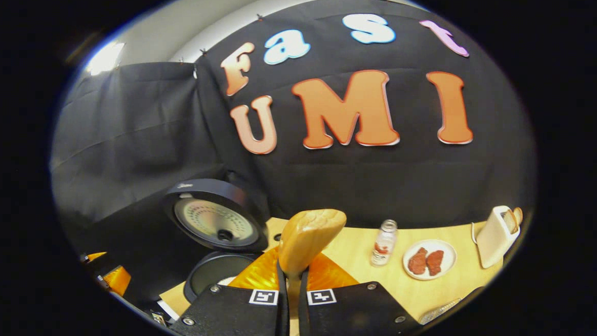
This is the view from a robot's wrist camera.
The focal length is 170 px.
Q1. The small bottle near column 384, row 240 — depth (mm)?
A1. 353

Q2. At what distance from the camera does the point at column 173, row 194 appear (mm)?
A2. 238

Q3. Based on this photo, what's the distance between the cooker lid near column 214, row 221 and the spoon handle near column 309, row 234 (mm)?
A3. 303

Q4. Determine whether the spoon handle near column 309, row 234 or the cooker lid near column 214, row 221 is closer to the camera.
A4. spoon handle

Q5. Checking: how far is the point at column 404, row 206 from my camera right now (mm)?
A5. 549

